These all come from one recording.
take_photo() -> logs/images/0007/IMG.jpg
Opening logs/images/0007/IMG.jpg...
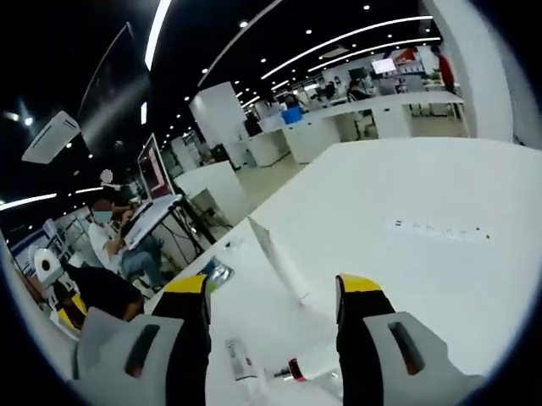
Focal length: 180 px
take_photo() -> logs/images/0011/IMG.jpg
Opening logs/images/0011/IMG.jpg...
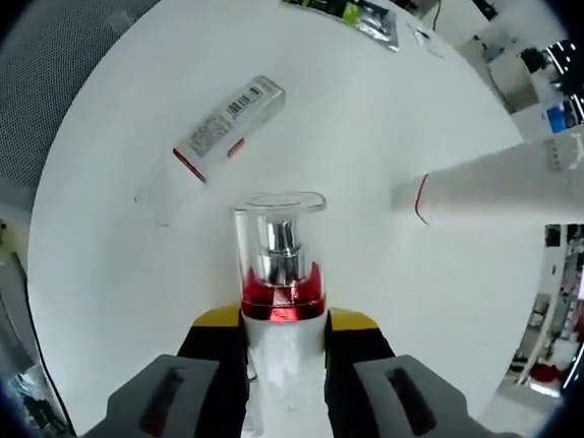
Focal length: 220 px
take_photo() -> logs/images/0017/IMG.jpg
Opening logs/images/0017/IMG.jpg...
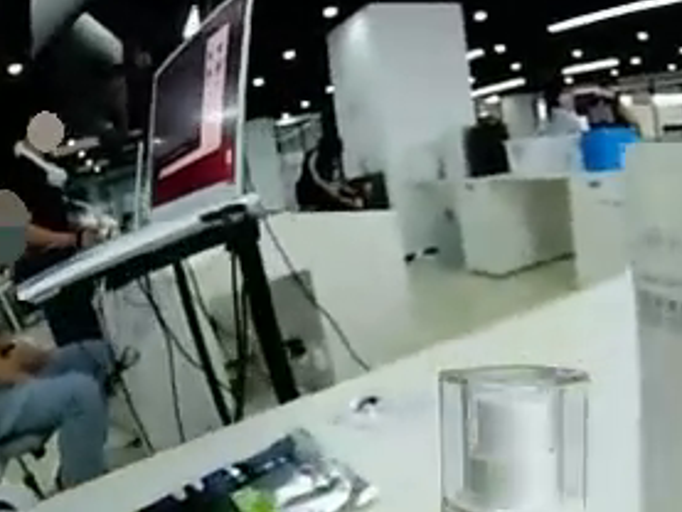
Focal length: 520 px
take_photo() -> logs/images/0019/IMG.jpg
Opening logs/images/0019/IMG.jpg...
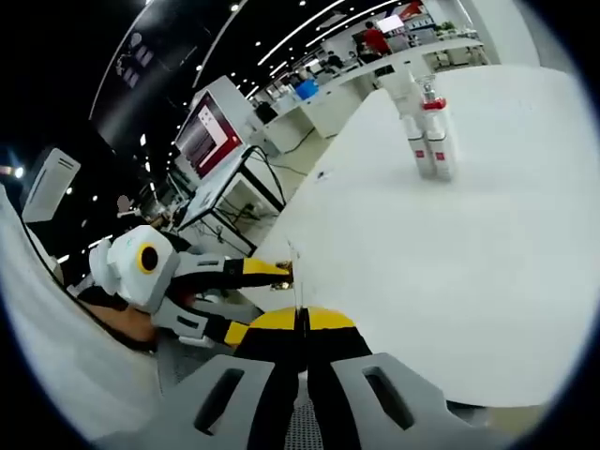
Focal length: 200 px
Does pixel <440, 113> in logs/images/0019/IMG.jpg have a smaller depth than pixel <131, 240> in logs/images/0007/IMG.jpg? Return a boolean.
true

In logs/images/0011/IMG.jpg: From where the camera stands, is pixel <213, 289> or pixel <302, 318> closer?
pixel <302, 318>

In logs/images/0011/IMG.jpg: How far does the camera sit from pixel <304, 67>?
about 0.17 m

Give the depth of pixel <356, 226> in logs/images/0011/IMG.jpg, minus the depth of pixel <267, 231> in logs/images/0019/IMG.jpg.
-1.90 m

